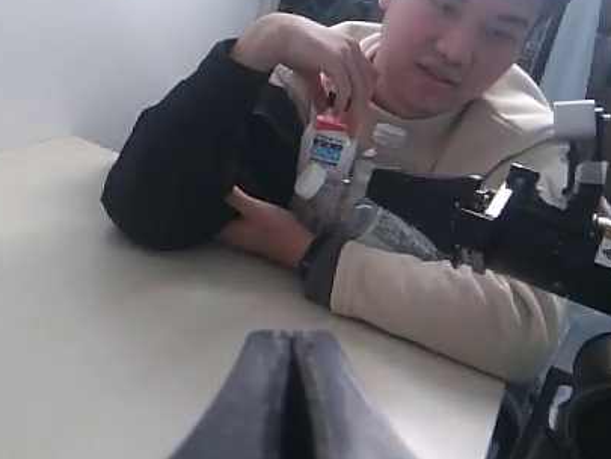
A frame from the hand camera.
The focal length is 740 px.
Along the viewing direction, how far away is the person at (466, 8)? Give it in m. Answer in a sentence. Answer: The person at (466, 8) sits about 0.721 m away.
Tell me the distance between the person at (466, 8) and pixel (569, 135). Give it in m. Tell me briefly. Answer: Best guess: 0.322 m.
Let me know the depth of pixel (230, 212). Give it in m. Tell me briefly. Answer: About 0.850 m.
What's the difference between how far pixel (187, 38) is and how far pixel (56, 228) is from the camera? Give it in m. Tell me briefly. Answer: Looks like 0.493 m.
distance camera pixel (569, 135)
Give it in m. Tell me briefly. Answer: Approximately 0.442 m.
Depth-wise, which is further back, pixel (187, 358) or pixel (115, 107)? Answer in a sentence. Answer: Pixel (115, 107) is further.
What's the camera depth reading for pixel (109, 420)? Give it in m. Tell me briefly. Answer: Looks like 0.564 m.
